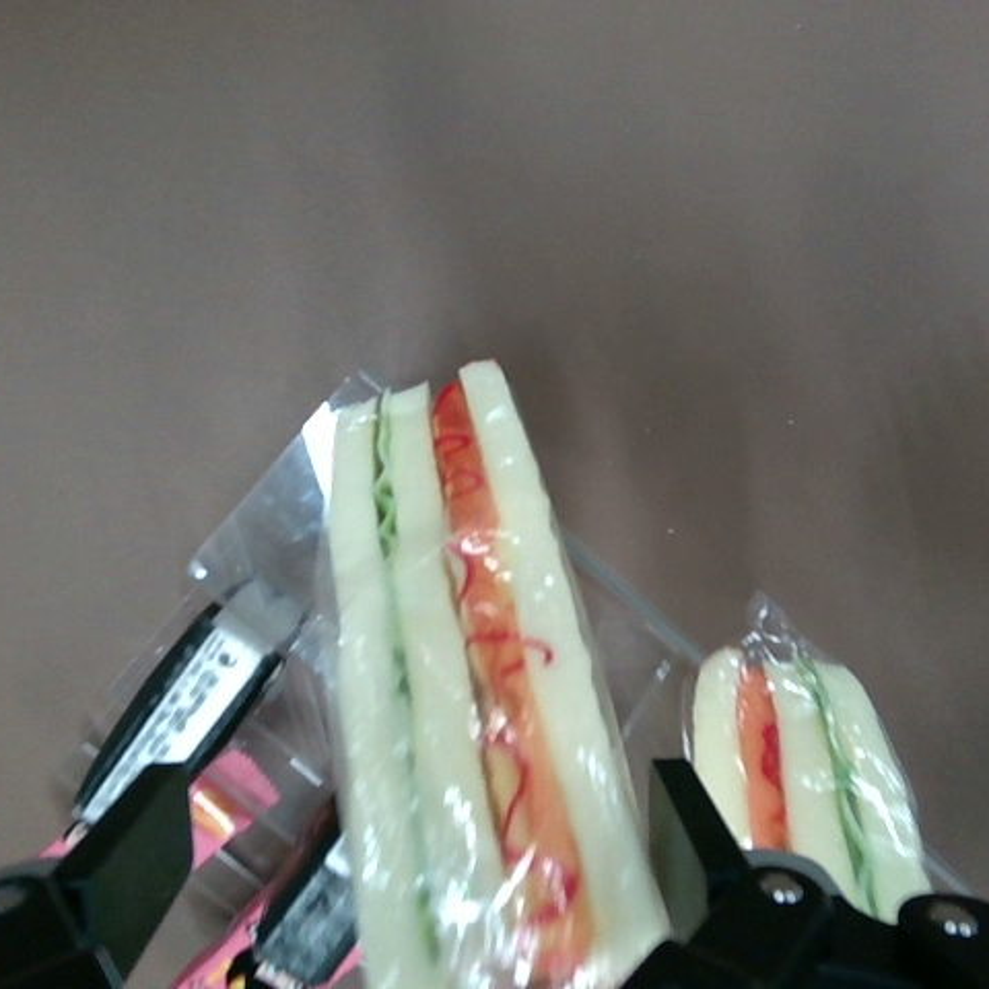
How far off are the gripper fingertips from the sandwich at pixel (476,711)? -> 17mm
